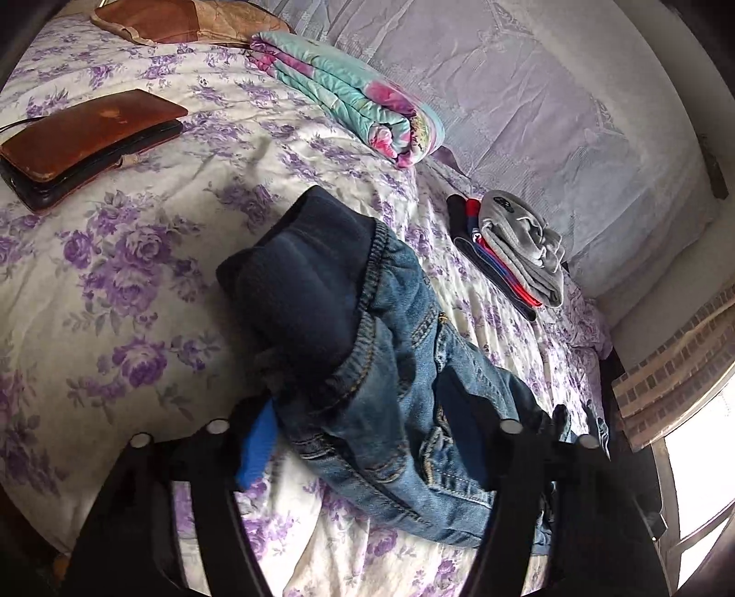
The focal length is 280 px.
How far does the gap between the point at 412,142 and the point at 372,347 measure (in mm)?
450

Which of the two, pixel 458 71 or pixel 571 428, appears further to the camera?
pixel 458 71

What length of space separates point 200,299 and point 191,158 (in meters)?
0.124

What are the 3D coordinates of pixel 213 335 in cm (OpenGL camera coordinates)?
(-6.1, -1.4, -10.1)

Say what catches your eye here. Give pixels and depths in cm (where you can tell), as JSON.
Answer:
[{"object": "jeans", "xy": [391, 368], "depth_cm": 11.0}, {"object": "brown case", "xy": [87, 138]}, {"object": "rolled floral quilt", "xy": [349, 97], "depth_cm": 41.2}]

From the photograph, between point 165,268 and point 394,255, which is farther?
point 394,255

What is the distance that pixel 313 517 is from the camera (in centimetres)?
9.5

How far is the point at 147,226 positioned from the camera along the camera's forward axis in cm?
10.5

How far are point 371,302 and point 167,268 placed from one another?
9.3 cm

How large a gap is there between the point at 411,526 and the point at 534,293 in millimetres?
501

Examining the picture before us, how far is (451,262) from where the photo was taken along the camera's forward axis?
383mm

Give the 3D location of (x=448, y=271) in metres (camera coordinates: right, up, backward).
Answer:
(0.108, 0.039, -0.358)

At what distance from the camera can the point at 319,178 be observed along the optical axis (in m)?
0.253

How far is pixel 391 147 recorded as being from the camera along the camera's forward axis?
446 millimetres

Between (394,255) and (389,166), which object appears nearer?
(394,255)

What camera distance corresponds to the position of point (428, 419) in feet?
0.413

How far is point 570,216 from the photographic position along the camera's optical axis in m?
0.717

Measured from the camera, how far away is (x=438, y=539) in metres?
0.108
